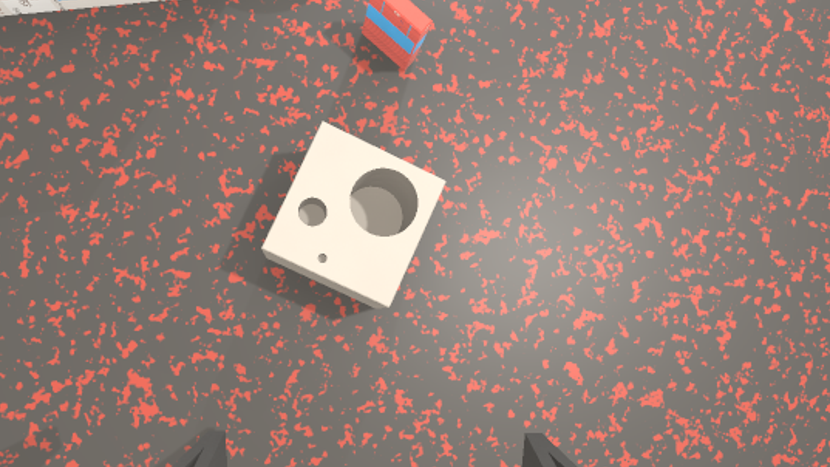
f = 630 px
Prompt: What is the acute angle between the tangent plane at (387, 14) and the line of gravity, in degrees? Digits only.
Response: 1

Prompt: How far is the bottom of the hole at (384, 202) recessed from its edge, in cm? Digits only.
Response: 4.7

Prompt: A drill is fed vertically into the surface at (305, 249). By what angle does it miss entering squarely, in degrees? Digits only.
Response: 0

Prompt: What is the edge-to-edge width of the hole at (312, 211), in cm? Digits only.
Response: 1.4

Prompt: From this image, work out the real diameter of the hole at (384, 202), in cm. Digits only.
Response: 3.5

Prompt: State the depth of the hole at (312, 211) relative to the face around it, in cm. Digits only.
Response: 1.9

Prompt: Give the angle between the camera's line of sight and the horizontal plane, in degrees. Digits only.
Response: 77

